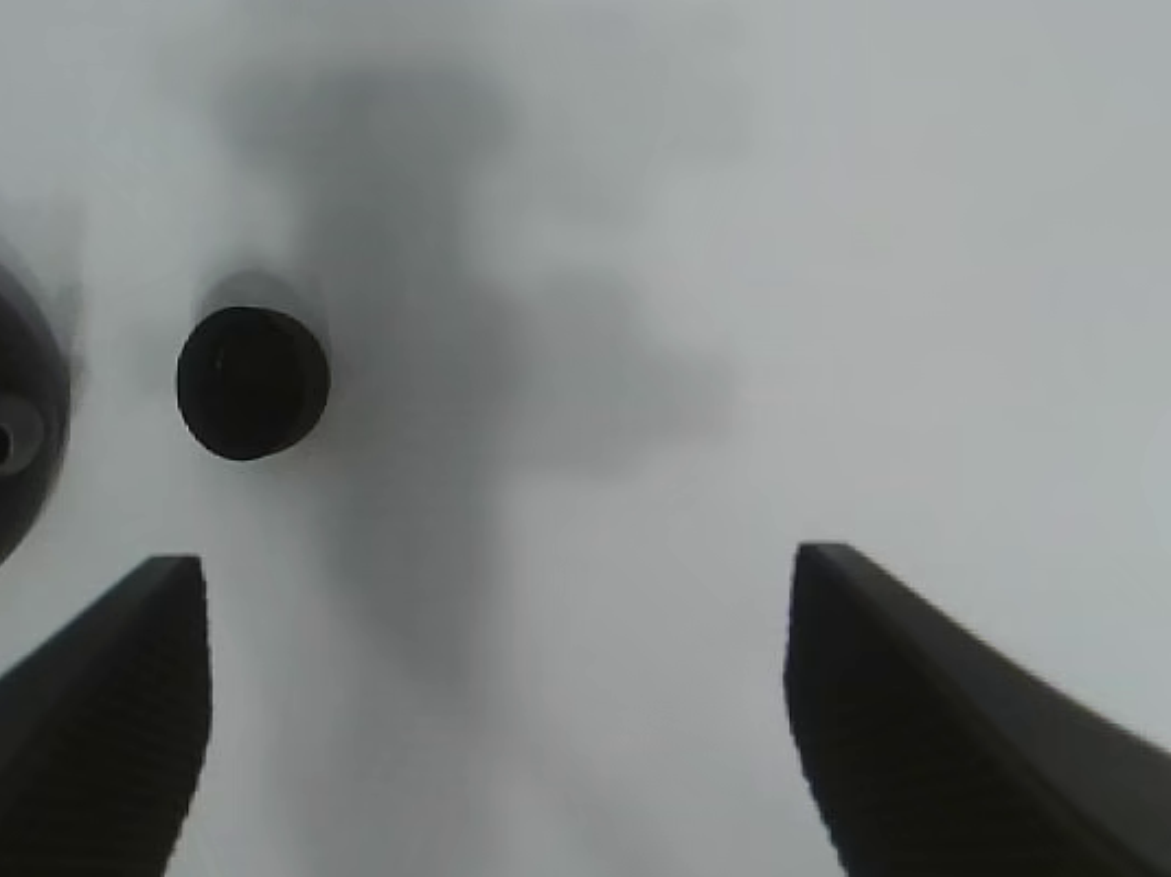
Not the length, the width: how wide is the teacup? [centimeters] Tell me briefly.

Maybe 4.7 cm.

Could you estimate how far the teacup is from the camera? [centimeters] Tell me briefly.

About 32.3 cm.

